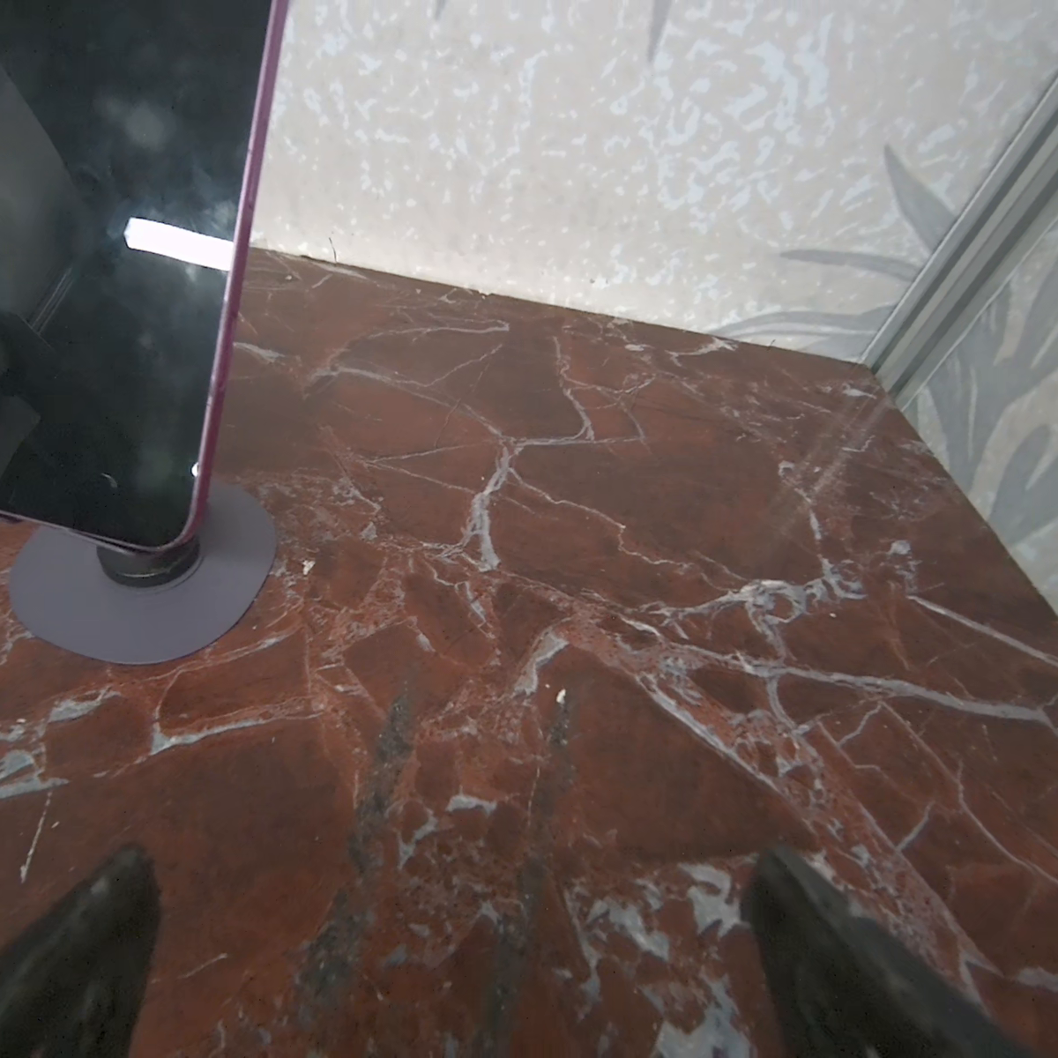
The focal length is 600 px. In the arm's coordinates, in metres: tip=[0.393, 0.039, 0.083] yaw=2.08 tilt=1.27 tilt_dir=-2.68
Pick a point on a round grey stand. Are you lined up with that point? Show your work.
Round grey stand: pixel (100, 619)
Going straight down, the gripper lands at: (394, 985)
Offset right in the image ≈ -0.102 m
Offset up in the image ≈ 0.092 m
Image right, in the arm's axes = (cos(yaw), sin(yaw)) = (cos(2.08), sin(2.08)) = (-0.487, 0.873)
Image up, in the arm's axes = (-sin(yaw), cos(yaw)) = (-0.873, -0.487)
Move = offset right × image right + offset up × image up = -0.102 × (-0.487, 0.873) + 0.092 × (-0.873, -0.487) = (-0.031, -0.134) m
New position = tip + move = (0.393, 0.039) + (-0.031, -0.134) = (0.362, -0.095) m
Length of the move = √((-0.031)² + (-0.134)²) = 0.138 m
Lined up (within 0.02 m)? 0.138 ≥ 0.02, so no
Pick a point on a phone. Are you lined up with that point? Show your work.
Phone: pixel (111, 104)
Going straight down, the gripper lands at: (394, 985)
Offset right in the image ≈ -0.084 m
Offset up in the image ≈ 0.132 m
Image right, in the arm's axes = (cos(yaw), sin(yaw)) = (cos(2.08), sin(2.08)) = (-0.487, 0.873)
Image up, in the arm's axes = (-sin(yaw), cos(yaw)) = (-0.873, -0.487)
Move = offset right × image right + offset up × image up = -0.084 × (-0.487, 0.873) + 0.132 × (-0.873, -0.487) = (-0.074, -0.138) m
New position = tip + move = (0.393, 0.039) + (-0.074, -0.138) = (0.319, -0.099) m
Length of the move = √((-0.074)² + (-0.138)²) = 0.157 m
Lined up (within 0.02 m)? 0.157 ≥ 0.02, so no
